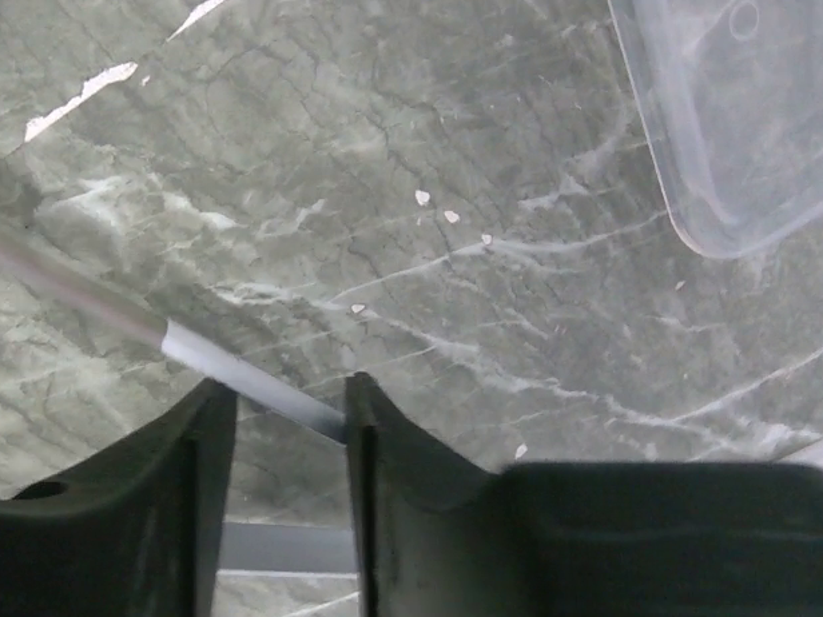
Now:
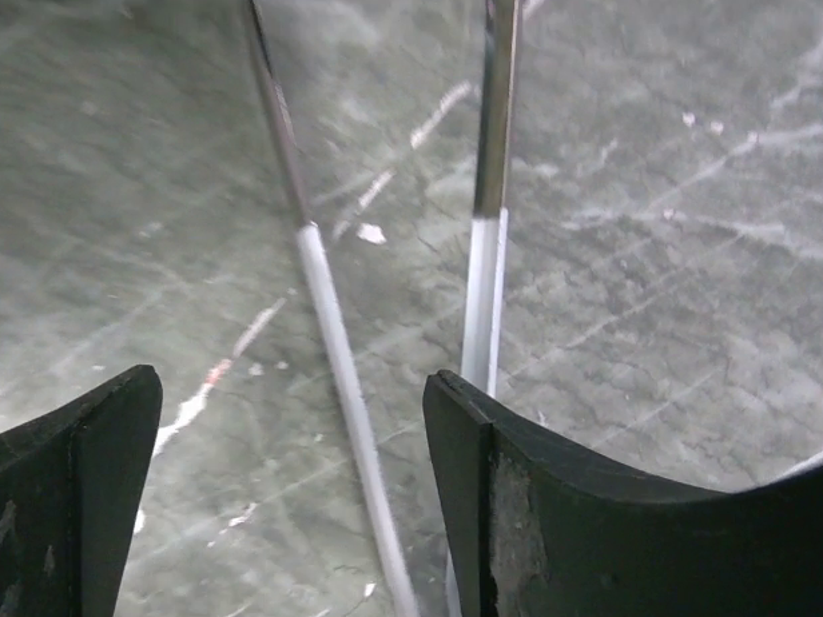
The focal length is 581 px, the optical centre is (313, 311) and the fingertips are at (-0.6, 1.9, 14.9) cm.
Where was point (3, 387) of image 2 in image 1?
out of view
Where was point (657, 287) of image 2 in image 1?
[316, 389]
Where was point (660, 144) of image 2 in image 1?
[376, 221]
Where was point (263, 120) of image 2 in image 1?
out of view
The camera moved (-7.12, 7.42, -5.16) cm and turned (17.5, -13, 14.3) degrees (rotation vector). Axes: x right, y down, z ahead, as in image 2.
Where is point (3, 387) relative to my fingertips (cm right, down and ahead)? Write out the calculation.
Same point in image 1: out of view, so can't triangulate
Depth ≈ 19.0 cm
Right of the camera = (x − centre x) × depth / focal length = (3 − 313) × 19.0 / 581 = -10.1 cm
Down from the camera = (y − centre y) × depth / focal length = (387 − 311) × 19.0 / 581 = 2.5 cm
From the fingertips = (right, down, depth) − fingertips = (-10.1, 2.5, 19.0) − (-0.6, 1.9, 14.9) = (-9.5, 0.6, 4.1) cm
Between the fingers? no
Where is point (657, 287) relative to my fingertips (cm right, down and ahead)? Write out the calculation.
Same point in image 1: (316, 389)
Lens distortion: small
Without the rotation = (316, 389) rotated by (-17.5, 13, -14.3) degrees = (503, 567)
Shift in y = 567 − 287 = 280 px
Pixels from centre = 567 − 311 = 256 px
Depth = (focal length × move down − pixels from centre × move ahead) / shift = (581 × 7.42 − 256 × (-5.16)) / 280 = (4311.02 − (-1320.96)) / 280 = 5631.98 / 280 = 20.1 cm
Right of the camera = (x − centre x) × depth / focal length = (657 − 313) × 20.1 / 581 = 11.9 cm
Down from the camera = (y − centre y) × depth / focal length = (287 − 311) × 20.1 / 581 = -0.8 cm
From the fingertips = (right, down, depth) − fingertips = (11.9, -0.8, 20.1) − (-0.6, 1.9, 14.9) = (12.5, -2.7, 5.2) cm
Between the fingers? no
